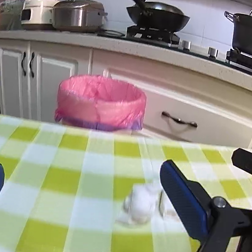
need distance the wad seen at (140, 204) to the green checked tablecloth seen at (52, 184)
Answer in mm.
139 millimeters
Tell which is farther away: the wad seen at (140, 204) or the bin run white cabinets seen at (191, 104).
the bin run white cabinets
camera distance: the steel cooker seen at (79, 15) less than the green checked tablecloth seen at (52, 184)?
no
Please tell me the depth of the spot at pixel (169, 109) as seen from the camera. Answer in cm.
61.9 centimeters
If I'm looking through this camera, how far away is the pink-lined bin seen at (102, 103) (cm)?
42.2 centimeters
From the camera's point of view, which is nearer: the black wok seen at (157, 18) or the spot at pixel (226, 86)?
the spot at pixel (226, 86)
